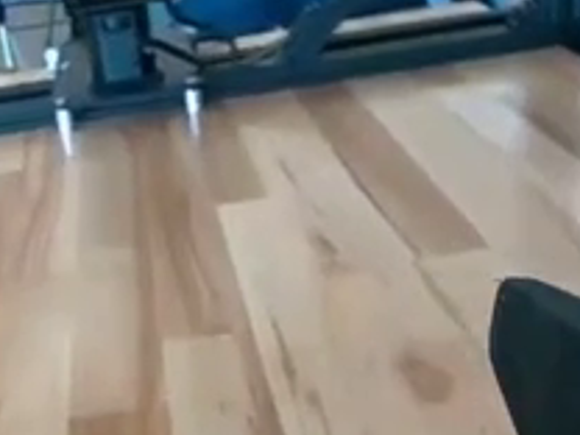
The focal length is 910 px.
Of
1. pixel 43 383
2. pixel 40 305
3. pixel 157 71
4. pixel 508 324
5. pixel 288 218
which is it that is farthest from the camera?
pixel 157 71

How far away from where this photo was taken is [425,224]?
520 mm

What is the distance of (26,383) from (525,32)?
1.720 feet

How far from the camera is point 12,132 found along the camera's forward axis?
28.34 inches

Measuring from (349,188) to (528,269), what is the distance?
0.439 ft

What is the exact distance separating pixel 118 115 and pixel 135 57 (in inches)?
1.95

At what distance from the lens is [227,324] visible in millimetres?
445

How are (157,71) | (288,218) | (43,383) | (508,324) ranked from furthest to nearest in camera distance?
1. (157,71)
2. (288,218)
3. (43,383)
4. (508,324)

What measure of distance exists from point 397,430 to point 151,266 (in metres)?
0.185

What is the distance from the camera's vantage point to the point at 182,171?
24.28 inches

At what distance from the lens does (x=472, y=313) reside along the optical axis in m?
0.441

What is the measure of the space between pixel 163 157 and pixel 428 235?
21.4 centimetres

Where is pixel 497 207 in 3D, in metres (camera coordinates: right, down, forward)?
(0.112, -0.006, 0.535)

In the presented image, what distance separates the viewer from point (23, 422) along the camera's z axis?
382mm

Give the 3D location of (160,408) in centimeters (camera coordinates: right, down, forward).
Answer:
(-5.6, 8.2, 38.9)

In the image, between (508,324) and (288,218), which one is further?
(288,218)

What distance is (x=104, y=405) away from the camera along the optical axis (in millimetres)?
392

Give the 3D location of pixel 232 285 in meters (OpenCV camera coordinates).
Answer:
(-0.031, 0.036, 0.478)

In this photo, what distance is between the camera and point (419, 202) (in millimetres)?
546

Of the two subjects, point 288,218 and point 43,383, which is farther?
point 288,218

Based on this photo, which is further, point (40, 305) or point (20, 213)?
point (20, 213)

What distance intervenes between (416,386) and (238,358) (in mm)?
79

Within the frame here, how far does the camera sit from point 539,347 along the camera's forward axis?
0.106m
